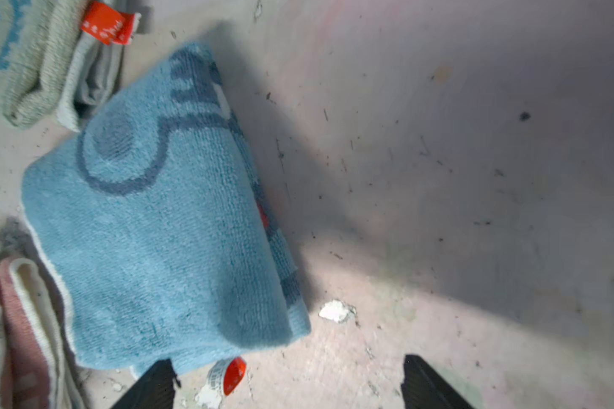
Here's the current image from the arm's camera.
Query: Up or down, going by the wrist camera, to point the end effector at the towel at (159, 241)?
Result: Up.
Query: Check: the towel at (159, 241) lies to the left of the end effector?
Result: Yes.
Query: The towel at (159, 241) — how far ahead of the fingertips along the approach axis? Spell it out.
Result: Five centimetres.
